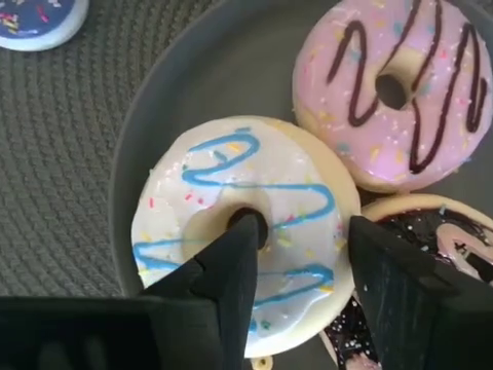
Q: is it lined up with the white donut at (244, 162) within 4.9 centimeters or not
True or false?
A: True.
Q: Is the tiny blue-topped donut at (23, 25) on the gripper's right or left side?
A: The answer is left.
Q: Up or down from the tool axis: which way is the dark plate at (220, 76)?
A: For pointing at the dark plate at (220, 76), the required vertical shift in the gripper's frame is up.
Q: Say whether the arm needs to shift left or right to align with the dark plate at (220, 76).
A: Left, as far as I can tell.
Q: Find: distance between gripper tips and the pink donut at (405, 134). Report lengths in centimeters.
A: I estimate 5.9 centimeters.
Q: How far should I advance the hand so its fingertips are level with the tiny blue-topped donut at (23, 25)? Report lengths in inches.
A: The tiny blue-topped donut at (23, 25): 1.8 inches.
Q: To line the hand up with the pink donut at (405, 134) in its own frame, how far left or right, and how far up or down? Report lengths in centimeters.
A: To center the pink donut at (405, 134) on the tool axis, the gripper moves 4.1 centimeters right and 3.0 centimeters up.
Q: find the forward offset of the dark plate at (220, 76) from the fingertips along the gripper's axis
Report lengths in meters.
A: About 0.061 meters along the axis.
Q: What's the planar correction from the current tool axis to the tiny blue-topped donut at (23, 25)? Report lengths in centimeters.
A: Move the gripper 10.8 centimeters left and 6.9 centimeters up.
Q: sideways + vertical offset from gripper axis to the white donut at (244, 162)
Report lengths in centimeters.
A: Aligning the claw with the white donut at (244, 162) in the gripper's frame takes 2.0 centimeters left and 2.2 centimeters up.
